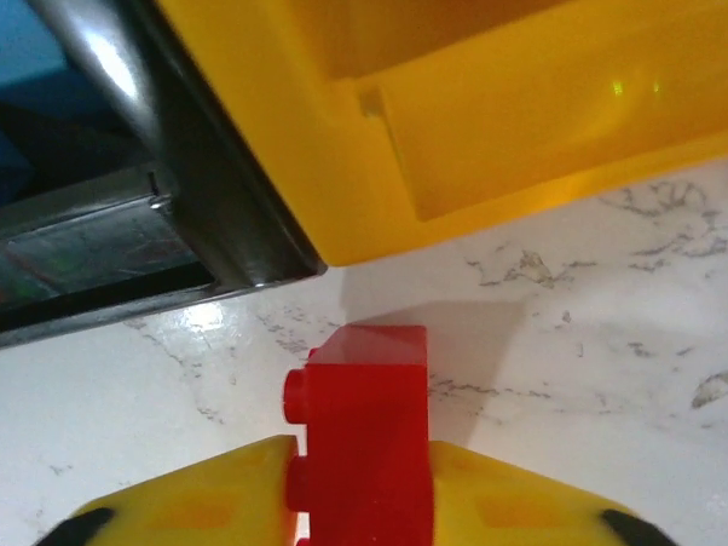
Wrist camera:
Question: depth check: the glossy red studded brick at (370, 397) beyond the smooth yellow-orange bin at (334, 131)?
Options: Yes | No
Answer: Yes

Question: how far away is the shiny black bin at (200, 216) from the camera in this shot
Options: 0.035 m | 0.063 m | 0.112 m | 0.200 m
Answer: 0.063 m

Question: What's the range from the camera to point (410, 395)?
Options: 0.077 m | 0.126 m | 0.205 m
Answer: 0.077 m

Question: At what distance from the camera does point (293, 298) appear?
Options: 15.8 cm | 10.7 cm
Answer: 10.7 cm

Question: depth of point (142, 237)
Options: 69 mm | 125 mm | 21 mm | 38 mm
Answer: 69 mm

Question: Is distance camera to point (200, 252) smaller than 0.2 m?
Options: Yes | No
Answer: Yes

